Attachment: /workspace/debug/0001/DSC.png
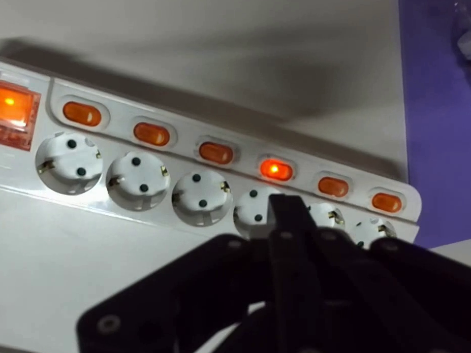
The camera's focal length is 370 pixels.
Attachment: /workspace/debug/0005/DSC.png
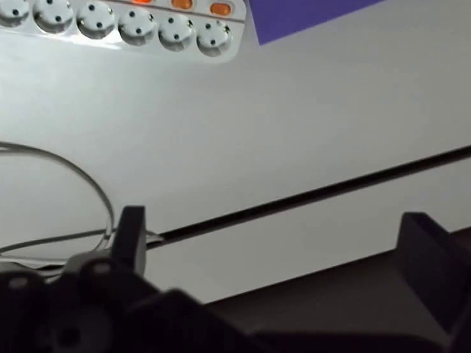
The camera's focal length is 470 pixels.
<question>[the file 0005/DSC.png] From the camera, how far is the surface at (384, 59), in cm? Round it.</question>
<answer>approx. 63cm</answer>
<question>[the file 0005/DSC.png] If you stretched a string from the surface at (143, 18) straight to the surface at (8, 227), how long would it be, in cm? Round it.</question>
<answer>approx. 34cm</answer>
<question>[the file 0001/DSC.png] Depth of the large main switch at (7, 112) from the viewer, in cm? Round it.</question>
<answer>approx. 21cm</answer>
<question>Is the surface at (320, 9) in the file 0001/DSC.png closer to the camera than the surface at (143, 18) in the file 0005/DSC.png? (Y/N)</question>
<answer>Y</answer>
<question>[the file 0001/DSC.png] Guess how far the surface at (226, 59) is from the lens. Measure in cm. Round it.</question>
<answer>approx. 26cm</answer>
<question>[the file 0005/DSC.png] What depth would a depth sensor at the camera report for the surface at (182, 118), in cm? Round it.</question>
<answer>approx. 59cm</answer>
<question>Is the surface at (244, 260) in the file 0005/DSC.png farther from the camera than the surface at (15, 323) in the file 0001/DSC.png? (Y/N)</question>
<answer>Y</answer>
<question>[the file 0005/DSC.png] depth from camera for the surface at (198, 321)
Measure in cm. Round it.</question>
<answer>approx. 9cm</answer>
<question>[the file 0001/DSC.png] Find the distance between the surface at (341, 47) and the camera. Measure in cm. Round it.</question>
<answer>approx. 27cm</answer>
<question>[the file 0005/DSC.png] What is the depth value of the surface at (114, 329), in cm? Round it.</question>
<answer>approx. 10cm</answer>
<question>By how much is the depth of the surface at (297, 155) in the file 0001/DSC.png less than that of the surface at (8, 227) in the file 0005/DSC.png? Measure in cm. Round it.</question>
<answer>36cm</answer>
